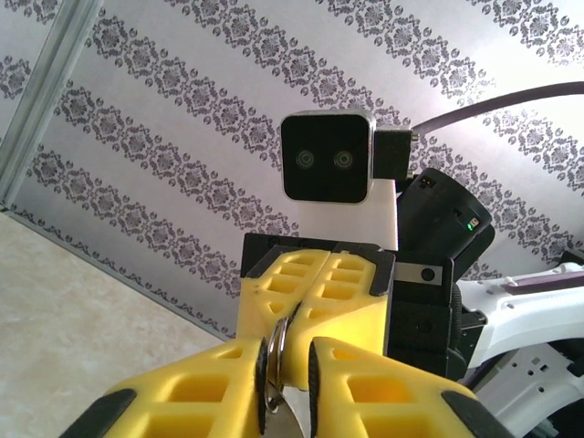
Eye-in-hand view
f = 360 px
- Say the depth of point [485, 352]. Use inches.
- It's roughly 11.3 in from the lens.
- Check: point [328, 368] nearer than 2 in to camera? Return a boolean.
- False
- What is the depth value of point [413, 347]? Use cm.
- Somewhere near 16.0 cm.
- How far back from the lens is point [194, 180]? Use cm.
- It's 66.9 cm away.
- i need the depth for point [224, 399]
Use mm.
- It's 62 mm away.
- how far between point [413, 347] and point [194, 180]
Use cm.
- My estimate is 57.3 cm.
